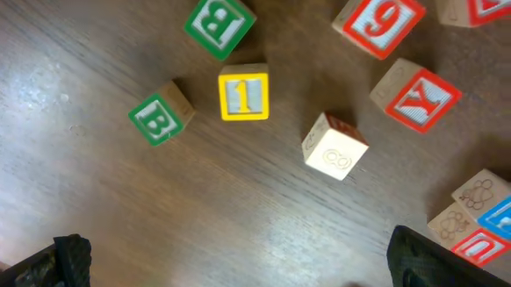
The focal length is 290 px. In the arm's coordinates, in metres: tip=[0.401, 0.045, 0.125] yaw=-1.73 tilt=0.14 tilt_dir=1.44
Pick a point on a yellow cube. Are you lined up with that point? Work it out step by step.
Yellow cube: at (243, 94)
Going straight down, the gripper lands at: (254, 114)
Offset right in the image: about -0.007 m
Offset up in the image: about 0.023 m
Image right, in the arm's axes = (cos(yaw), sin(yaw)) = (cos(-1.73), sin(-1.73)) = (-0.159, -0.987)
Image up, in the arm's axes = (-sin(yaw), cos(yaw)) = (0.987, -0.159)
Move = offset right * image right + offset up * image up = -0.007 * (-0.159, -0.987) + 0.023 * (0.987, -0.159) = (0.024, 0.003) m
New position = tip + move = (0.401, 0.045) + (0.024, 0.003) = (0.425, 0.048) m
Length of the move = sqrt(0.024^2 + 0.003^2) = 0.024 m
Lined up (within 0.02 m)? 0.024 >= 0.02, so no
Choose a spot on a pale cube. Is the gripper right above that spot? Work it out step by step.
Pale cube: at (334, 147)
Going straight down, the gripper lands at: (254, 114)
Offset right in the image: about 0.054 m
Offset up in the image: about -0.009 m
Image right, in the arm's axes = (cos(yaw), sin(yaw)) = (cos(-1.73), sin(-1.73)) = (-0.159, -0.987)
Image up, in the arm's axes = (-sin(yaw), cos(yaw)) = (0.987, -0.159)
Move = offset right * image right + offset up * image up = 0.054 * (-0.159, -0.987) + (-0.009) * (0.987, -0.159) = (-0.017, -0.052) m
New position = tip + move = (0.401, 0.045) + (-0.017, -0.052) = (0.384, -0.007) m
Length of the move = sqrt((-0.017)^2 + (-0.052)^2) = 0.055 m
Lined up (within 0.02 m)? 0.055 >= 0.02, so no
